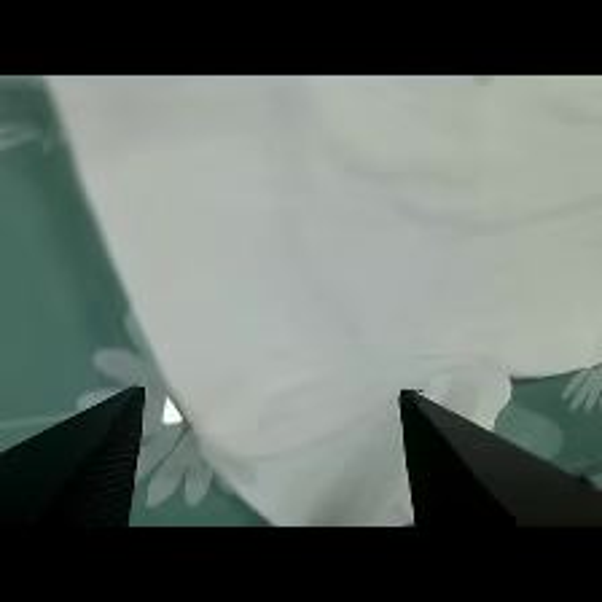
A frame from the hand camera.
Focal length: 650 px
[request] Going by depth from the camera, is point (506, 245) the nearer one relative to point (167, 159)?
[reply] No.
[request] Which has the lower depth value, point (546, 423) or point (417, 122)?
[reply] Point (417, 122).
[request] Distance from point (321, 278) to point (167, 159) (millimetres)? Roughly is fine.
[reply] 91mm.
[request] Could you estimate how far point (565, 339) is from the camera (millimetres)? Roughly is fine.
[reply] 416mm.
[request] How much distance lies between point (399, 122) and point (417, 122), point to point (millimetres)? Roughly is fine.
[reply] 11mm.
